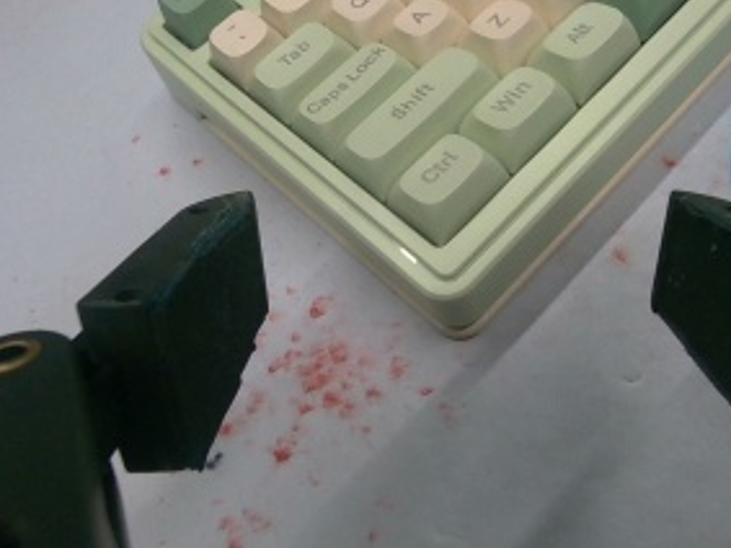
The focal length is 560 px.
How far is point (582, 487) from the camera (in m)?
0.111
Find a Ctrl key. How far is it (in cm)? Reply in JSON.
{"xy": [455, 177], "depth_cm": 11.8}
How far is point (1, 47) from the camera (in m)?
0.248
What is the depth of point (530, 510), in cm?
11.2
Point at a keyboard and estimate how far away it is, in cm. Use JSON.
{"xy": [448, 91], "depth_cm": 12.8}
